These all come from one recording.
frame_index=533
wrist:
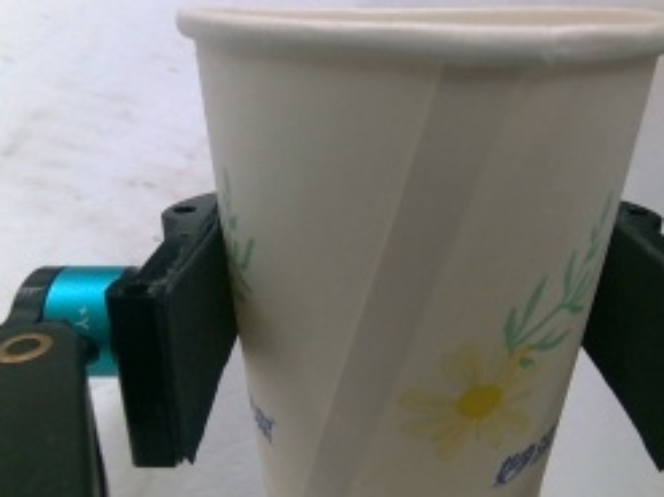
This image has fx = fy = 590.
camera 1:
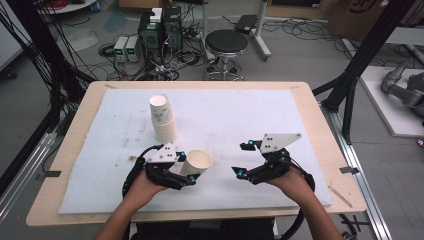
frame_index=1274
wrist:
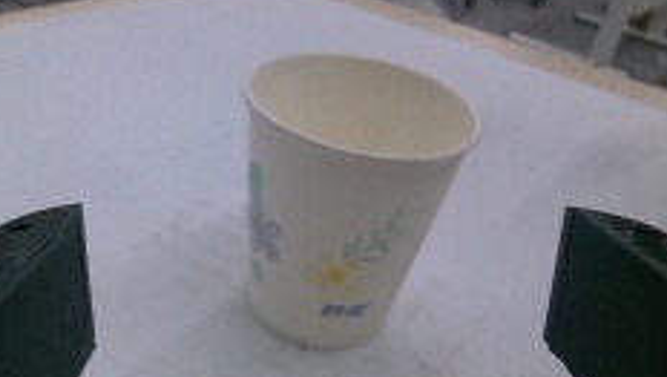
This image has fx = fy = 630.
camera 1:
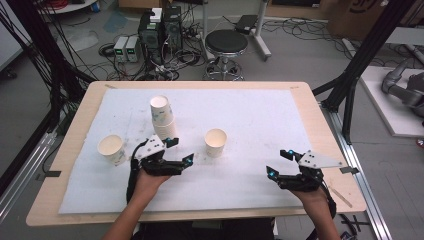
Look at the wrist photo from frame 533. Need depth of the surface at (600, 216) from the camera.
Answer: about 0.072 m
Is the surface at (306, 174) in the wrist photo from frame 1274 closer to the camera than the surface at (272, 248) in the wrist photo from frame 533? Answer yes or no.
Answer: no
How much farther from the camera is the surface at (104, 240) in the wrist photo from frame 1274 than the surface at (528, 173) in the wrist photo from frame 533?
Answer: 0.176 m
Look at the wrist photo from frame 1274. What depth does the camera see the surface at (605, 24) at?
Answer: about 2.559 m
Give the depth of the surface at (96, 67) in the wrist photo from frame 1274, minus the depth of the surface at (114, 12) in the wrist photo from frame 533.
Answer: 0.070 m
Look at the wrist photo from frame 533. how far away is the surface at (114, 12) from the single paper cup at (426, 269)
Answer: about 0.295 m
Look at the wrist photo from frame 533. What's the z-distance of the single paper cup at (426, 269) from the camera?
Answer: about 0.068 m
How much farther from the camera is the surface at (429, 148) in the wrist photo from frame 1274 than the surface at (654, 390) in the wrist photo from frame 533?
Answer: 0.128 m
